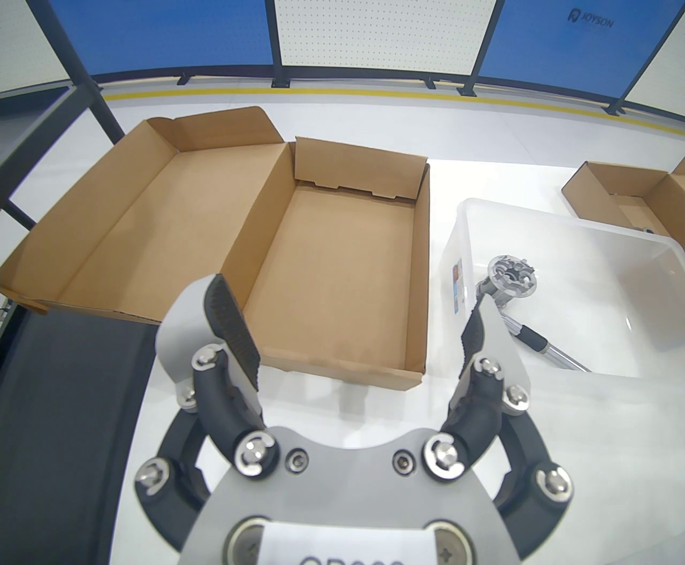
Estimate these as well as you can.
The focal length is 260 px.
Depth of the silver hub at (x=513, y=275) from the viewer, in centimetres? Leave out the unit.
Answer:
30.5
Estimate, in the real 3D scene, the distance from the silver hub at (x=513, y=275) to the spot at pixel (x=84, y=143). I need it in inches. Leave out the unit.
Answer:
80.5
